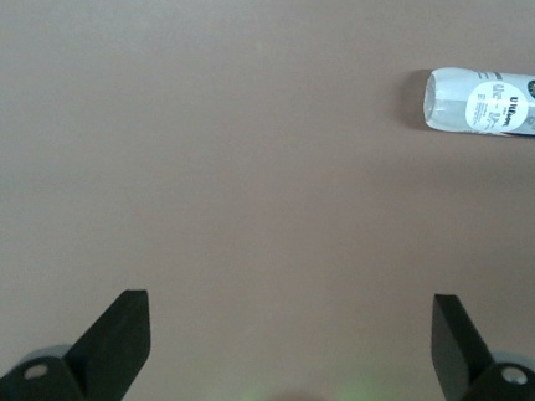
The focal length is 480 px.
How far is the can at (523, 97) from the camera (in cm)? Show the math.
True size ≈ 7.0 cm
Edges: (520, 135), (526, 75)
Apparent size = √((526 - 520)² + (135 - 75)²) = 60 px
Distance from the camera = focal length × true size / apparent size = 480 × 7.0 / 60 = 56.0 cm
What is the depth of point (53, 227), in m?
0.658
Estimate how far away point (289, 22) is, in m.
0.594
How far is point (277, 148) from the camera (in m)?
0.628
